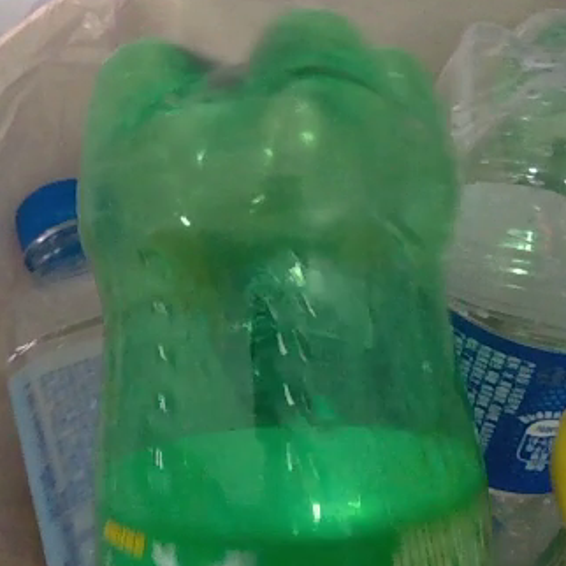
From the viewpoint of this photo, the blue-capped bottle seen at (53, 234) is 8.6 inches away.
With the gripper as reference, the blue-capped bottle seen at (53, 234) sits to the left.
